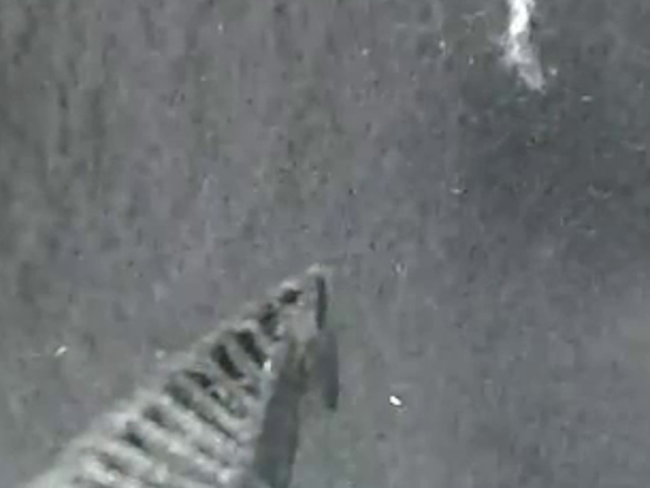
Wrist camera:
Please compute the straight-line distance between the spot at pixel 348,371 and the spot at pixel 335,39. (Unit: cm) Roughly is fine.
5 centimetres
Range to the spot at pixel 139,412? (Unit: cm) Roughly is fine.
11 centimetres
i need the depth for the spot at pixel 634,472
(Unit: cm) Roughly is fine.
16 centimetres
Find the depth of the spot at pixel 531,156. (Unit: cm) Roughly is fine.
15 centimetres
Tell me the distance between the camera and the spot at pixel 335,39. (Unit: cm) Roughly is fine.
15 centimetres
Estimate the camera's range to the spot at pixel 348,371. (Unit: cm) Roughly is fine.
16 centimetres
